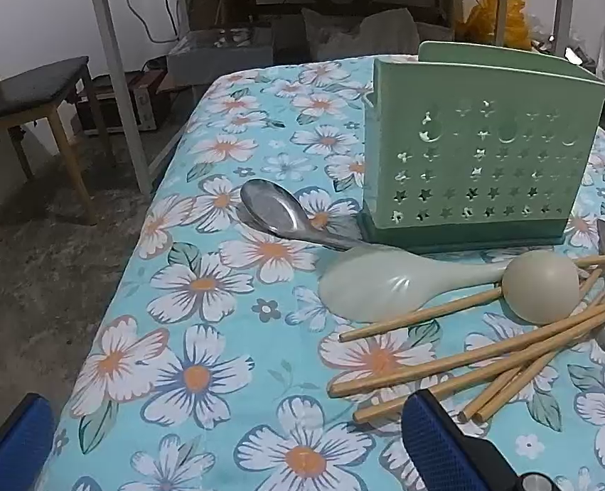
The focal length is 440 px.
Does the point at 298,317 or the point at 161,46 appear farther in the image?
the point at 161,46

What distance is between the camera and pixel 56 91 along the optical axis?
36.52 inches

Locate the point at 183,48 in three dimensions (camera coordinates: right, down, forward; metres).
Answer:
(-0.317, -0.567, 1.125)

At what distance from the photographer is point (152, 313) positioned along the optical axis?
0.27 meters

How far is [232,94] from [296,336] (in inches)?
15.89

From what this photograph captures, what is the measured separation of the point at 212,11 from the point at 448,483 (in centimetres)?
176.0

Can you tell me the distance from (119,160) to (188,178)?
48.39 inches

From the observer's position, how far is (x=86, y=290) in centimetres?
96.3

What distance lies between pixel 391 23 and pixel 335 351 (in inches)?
54.23

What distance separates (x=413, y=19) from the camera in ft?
4.83

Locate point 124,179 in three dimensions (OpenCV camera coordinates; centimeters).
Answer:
(-58.0, -22.7, 135.3)

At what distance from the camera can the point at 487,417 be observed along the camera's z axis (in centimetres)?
21.1

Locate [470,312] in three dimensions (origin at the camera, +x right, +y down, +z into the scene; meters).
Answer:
(0.112, 0.042, 0.272)

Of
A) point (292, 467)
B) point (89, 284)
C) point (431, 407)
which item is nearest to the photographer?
point (431, 407)

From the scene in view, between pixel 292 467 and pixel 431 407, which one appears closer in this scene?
pixel 431 407

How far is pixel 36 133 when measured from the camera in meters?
1.40

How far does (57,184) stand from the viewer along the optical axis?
1345 mm

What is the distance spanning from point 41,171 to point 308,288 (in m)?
1.53

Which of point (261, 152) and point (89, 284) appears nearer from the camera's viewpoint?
point (261, 152)

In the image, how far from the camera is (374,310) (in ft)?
0.90

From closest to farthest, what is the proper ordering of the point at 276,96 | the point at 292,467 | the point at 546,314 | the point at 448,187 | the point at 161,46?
the point at 292,467, the point at 546,314, the point at 448,187, the point at 276,96, the point at 161,46

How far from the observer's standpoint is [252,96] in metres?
0.55
